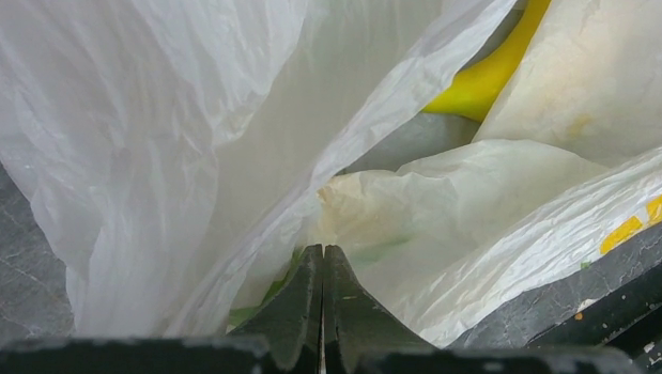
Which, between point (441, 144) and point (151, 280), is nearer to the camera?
point (151, 280)

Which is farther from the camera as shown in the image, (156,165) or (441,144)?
(441,144)

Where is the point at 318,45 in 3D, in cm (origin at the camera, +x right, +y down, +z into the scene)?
(-0.5, -5.3, 17.6)

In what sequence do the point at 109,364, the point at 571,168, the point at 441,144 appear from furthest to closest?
the point at 441,144
the point at 571,168
the point at 109,364

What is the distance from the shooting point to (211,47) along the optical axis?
0.533ft

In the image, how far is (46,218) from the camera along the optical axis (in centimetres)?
15.4

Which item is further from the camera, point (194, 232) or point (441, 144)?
point (441, 144)

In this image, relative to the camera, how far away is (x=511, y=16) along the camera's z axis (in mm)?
195

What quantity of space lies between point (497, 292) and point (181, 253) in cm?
10.5

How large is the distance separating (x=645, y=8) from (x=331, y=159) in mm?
138

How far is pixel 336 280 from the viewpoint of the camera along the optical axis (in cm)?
11.2

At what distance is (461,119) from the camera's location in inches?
7.67

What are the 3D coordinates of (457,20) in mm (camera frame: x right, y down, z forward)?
(41, -54, 151)

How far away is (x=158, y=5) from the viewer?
155mm

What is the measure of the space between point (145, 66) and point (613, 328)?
0.244m

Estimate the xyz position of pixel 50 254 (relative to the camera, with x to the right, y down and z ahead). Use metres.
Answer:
(-0.096, 0.023, 0.157)

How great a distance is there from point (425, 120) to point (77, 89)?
12.8cm

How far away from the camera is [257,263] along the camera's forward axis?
14.2 cm

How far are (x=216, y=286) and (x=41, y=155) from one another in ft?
0.241

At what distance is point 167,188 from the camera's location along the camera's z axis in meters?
0.158

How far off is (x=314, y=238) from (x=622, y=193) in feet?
0.335

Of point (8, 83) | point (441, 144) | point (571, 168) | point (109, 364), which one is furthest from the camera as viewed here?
point (441, 144)

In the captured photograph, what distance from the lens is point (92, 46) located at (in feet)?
0.505
